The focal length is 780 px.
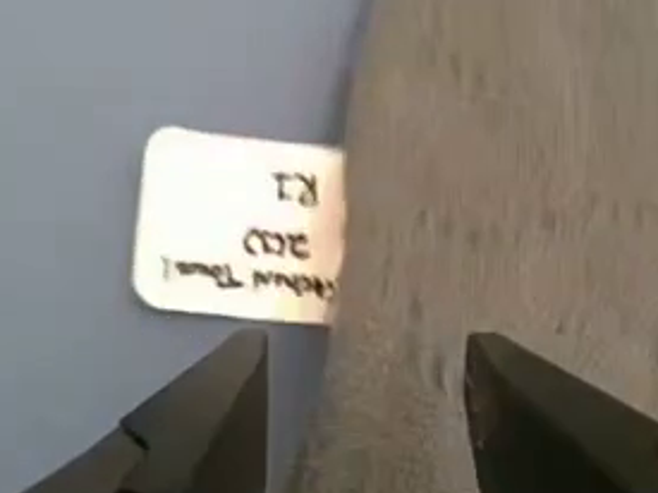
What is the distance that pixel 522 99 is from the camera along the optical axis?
165 millimetres

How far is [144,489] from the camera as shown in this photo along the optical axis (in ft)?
0.20

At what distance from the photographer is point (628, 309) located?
0.526 ft

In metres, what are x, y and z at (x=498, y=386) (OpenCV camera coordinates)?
(0.020, 0.016, 0.091)

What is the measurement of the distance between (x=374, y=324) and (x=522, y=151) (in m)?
0.05

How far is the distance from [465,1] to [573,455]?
11.9cm

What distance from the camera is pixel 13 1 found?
0.514ft

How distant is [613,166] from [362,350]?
2.66 inches

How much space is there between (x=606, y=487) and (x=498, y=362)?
2.8 centimetres

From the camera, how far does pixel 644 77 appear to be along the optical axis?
0.17 metres

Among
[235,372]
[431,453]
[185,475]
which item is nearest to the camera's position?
[185,475]

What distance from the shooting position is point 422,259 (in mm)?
153

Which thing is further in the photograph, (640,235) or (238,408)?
(640,235)

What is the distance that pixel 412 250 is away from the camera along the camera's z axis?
15.4cm

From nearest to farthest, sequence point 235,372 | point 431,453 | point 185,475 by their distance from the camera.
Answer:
point 185,475
point 235,372
point 431,453

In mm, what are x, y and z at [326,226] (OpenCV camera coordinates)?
(-1, -4, 155)

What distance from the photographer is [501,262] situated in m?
0.16

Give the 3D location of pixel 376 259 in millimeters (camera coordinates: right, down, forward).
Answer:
(9, 3, 152)

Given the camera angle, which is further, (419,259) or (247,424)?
(419,259)

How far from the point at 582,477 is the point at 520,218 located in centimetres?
9.2

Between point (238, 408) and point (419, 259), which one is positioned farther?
point (419, 259)

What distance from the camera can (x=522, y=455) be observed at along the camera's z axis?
8.5 centimetres

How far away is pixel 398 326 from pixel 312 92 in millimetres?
52
